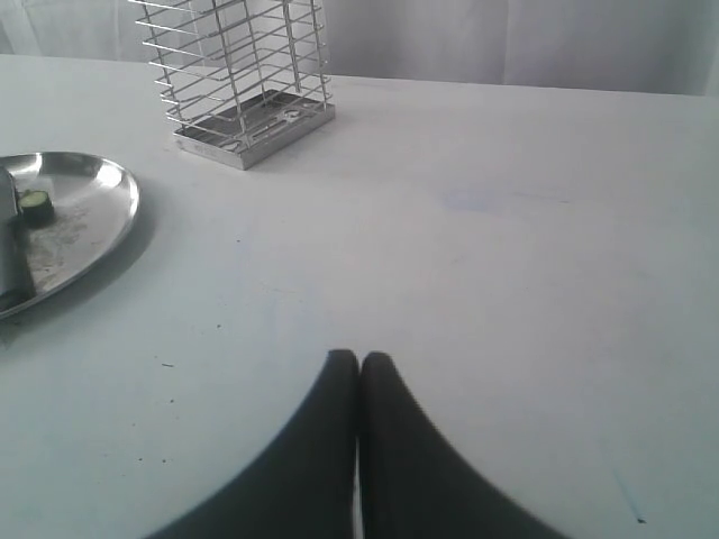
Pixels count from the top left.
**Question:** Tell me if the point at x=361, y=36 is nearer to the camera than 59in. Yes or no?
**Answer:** Yes

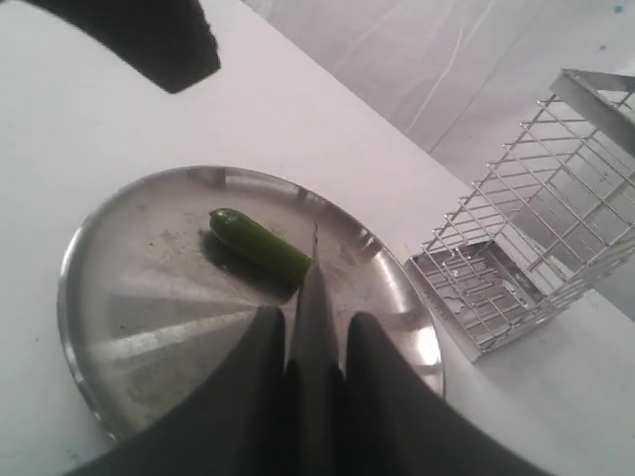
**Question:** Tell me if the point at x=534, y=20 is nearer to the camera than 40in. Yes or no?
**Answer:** Yes

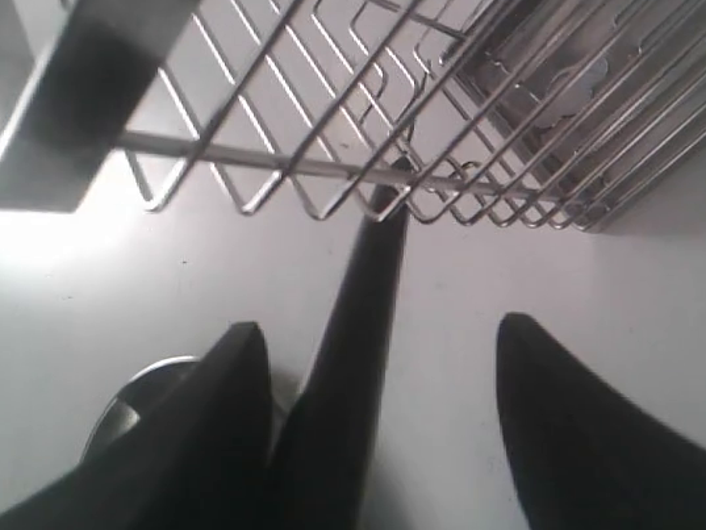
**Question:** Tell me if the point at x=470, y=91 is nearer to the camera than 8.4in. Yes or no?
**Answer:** No

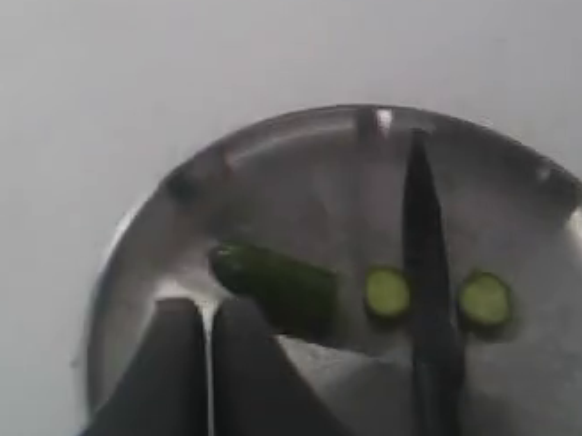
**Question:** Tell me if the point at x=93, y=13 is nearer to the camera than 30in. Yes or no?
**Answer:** Yes

